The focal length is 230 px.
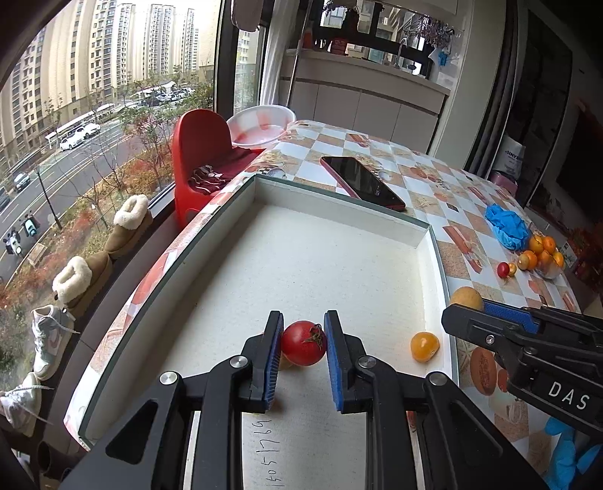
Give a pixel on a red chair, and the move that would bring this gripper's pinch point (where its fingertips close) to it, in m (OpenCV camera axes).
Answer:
(196,151), offset (-0.403, -0.435, 0.609)

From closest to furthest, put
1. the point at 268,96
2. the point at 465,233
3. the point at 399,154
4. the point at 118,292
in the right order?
the point at 465,233
the point at 399,154
the point at 118,292
the point at 268,96

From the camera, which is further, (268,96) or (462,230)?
(268,96)

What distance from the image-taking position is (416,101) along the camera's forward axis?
3.851 ft

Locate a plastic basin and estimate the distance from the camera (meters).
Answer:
[260, 126], 1.182 meters

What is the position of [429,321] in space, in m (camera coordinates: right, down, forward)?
(0.109, 0.056, 0.177)

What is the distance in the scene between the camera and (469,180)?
520 mm

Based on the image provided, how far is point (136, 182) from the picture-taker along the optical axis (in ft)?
2.72

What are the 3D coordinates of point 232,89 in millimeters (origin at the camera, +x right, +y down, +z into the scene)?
(-396, -929, 990)

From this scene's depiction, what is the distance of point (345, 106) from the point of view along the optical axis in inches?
52.41

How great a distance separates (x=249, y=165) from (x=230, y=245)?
7.36 inches

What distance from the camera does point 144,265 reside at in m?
0.74

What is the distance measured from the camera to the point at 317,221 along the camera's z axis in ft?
0.84

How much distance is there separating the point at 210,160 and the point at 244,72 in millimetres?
975

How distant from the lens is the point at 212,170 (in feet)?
2.61

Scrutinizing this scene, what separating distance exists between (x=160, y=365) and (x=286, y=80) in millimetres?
1707

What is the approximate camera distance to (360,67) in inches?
43.46

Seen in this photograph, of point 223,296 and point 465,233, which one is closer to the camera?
point 223,296

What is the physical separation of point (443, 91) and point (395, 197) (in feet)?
4.89
